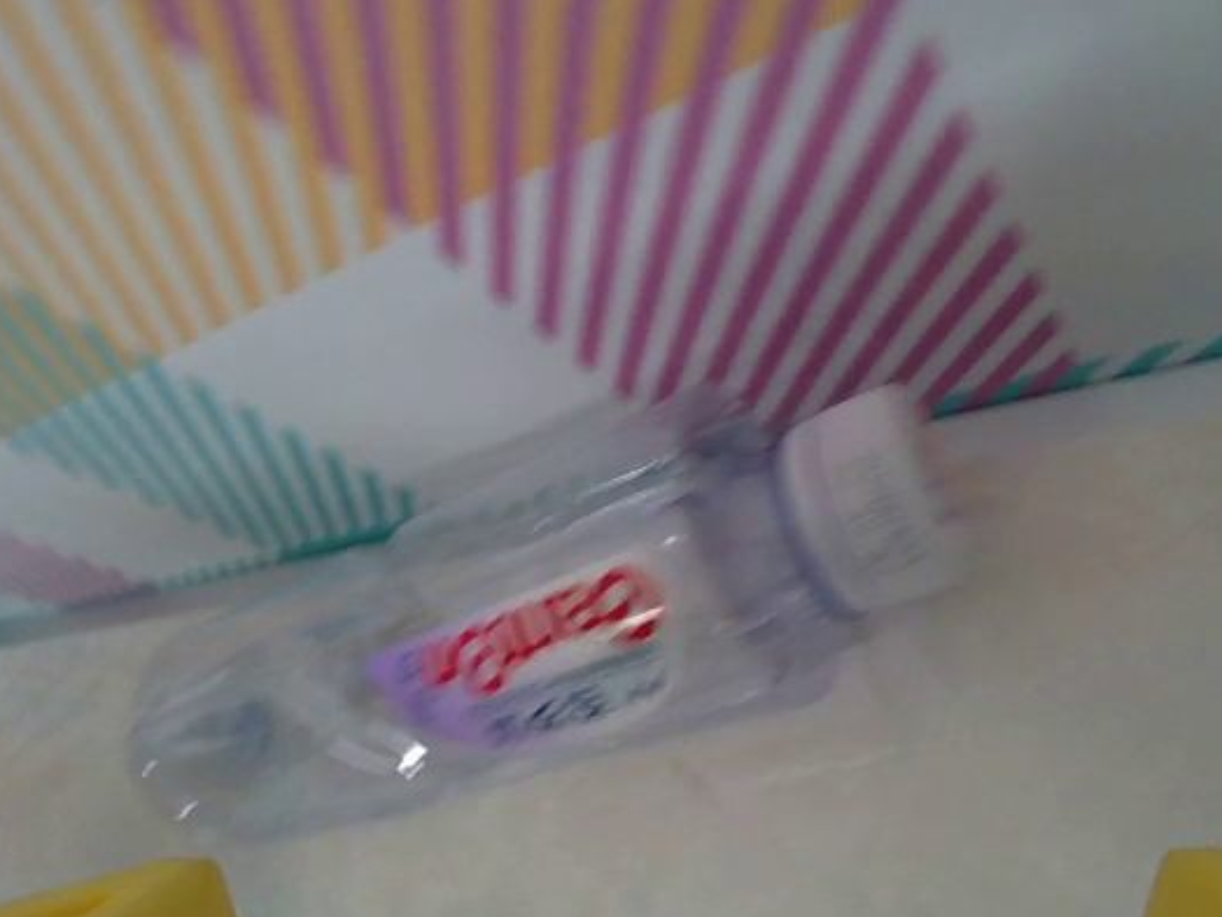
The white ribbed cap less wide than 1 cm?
no

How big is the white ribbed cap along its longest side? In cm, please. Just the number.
3.1

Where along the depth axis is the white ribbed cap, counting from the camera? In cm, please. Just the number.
13.2

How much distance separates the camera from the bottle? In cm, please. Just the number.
13.4

